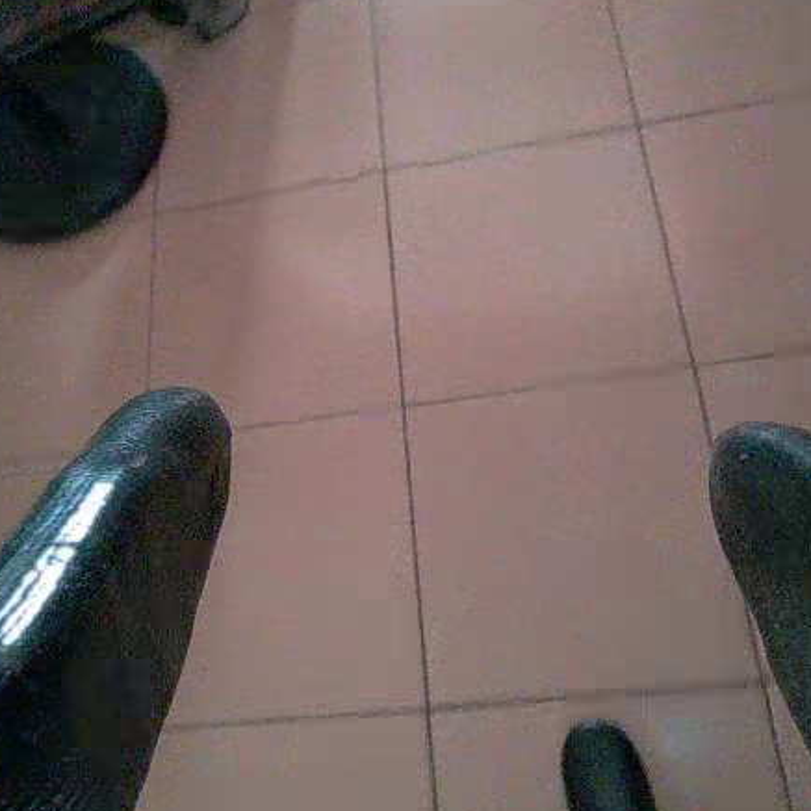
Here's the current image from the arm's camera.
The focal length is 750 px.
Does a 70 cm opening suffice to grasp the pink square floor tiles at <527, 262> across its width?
yes

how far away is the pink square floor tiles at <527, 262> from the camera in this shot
0.826 m

